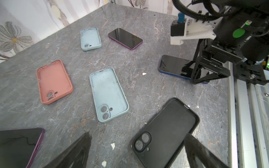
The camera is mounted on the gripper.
[request] How close are the fingertips to the black case at 171,127, distance-wise?
[reply] 0.141 metres.
